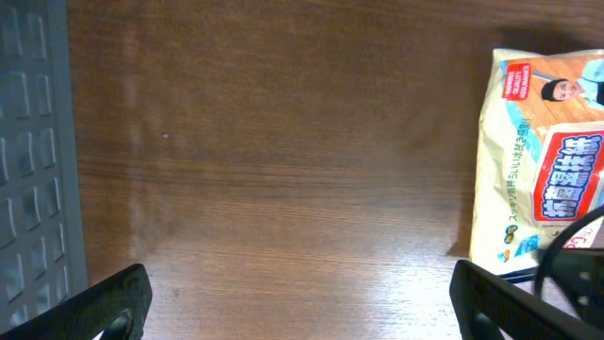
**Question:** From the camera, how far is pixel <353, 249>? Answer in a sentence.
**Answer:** By my estimate, pixel <353, 249> is 30.5 centimeters from the camera.

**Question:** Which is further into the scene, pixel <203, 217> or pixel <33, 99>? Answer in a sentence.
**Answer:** Out of pixel <203, 217> and pixel <33, 99>, the one further from the camera is pixel <203, 217>.

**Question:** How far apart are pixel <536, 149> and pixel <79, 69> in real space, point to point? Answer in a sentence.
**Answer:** Pixel <536, 149> and pixel <79, 69> sit about 38.5 centimeters from each other.

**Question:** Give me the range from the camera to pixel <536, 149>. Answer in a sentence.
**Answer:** The range from the camera to pixel <536, 149> is 25.2 centimeters.

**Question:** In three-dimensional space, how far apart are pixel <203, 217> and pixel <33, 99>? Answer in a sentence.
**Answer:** The segment joining pixel <203, 217> and pixel <33, 99> has a length of 15.4 centimeters.

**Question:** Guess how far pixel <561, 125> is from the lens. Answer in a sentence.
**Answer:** By my estimate, pixel <561, 125> is 24.2 centimeters from the camera.

